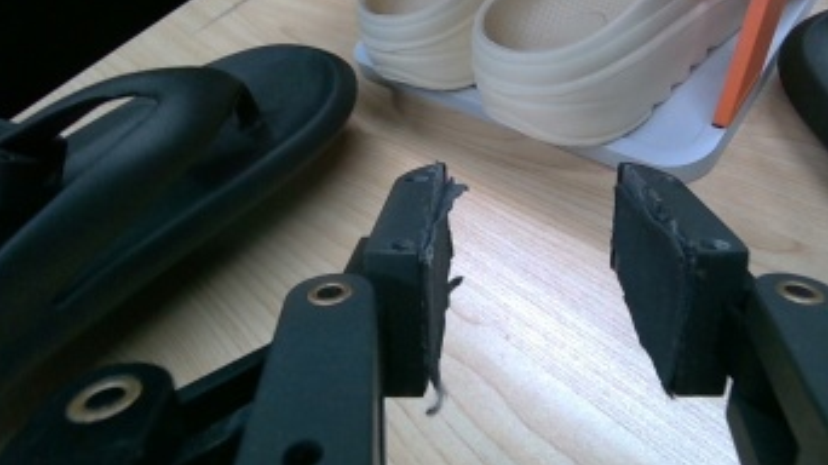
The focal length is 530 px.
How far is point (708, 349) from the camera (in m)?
0.077
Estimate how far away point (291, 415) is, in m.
0.051
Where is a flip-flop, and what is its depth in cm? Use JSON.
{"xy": [98, 211], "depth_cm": 20.3}
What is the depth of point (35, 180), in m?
0.221
